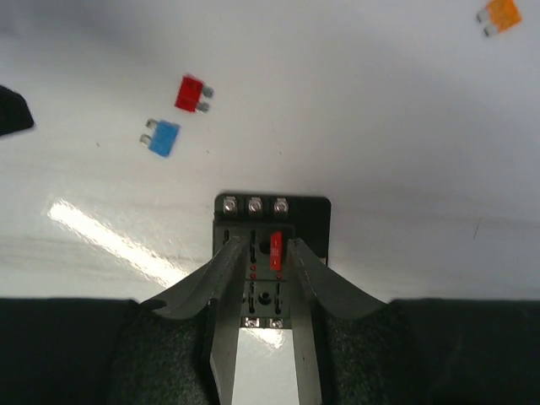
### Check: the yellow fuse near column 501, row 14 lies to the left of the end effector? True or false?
false

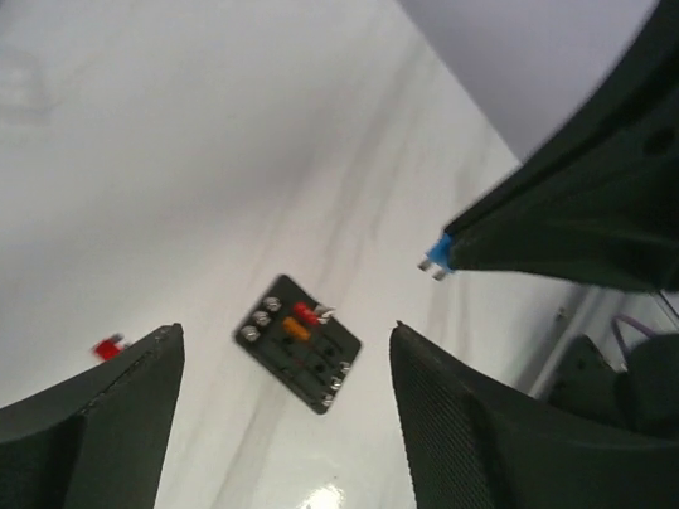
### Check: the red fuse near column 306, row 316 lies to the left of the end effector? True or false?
false

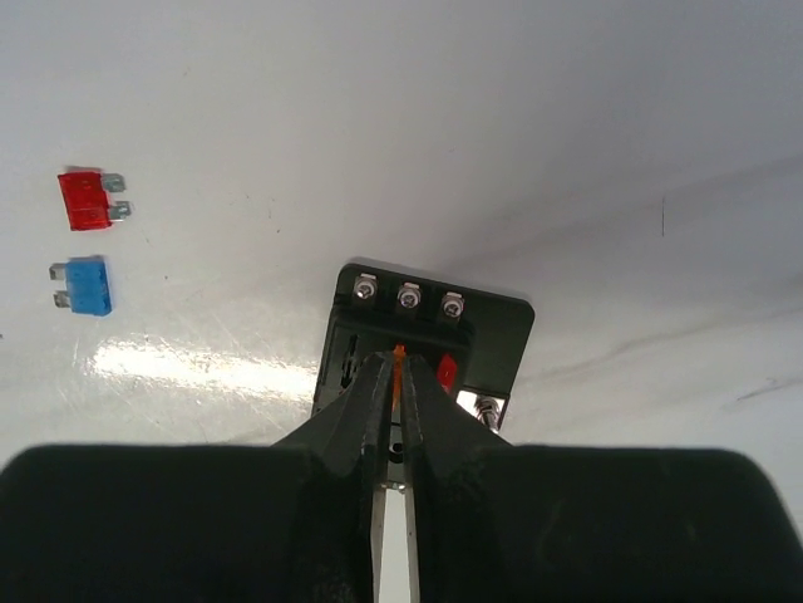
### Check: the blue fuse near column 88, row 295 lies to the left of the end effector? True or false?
true

